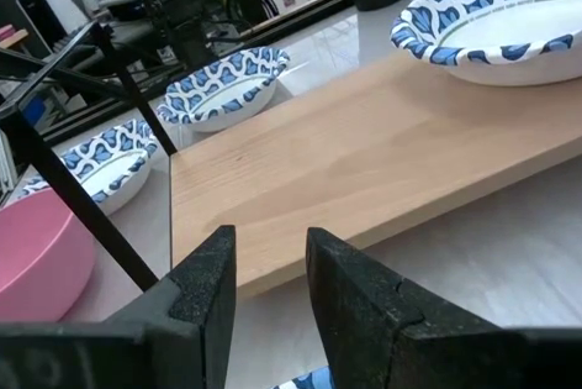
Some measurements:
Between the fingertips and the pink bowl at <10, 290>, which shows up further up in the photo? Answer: the fingertips
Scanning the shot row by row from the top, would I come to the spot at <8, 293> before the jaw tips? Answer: no
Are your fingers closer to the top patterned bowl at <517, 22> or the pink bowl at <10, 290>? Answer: the pink bowl
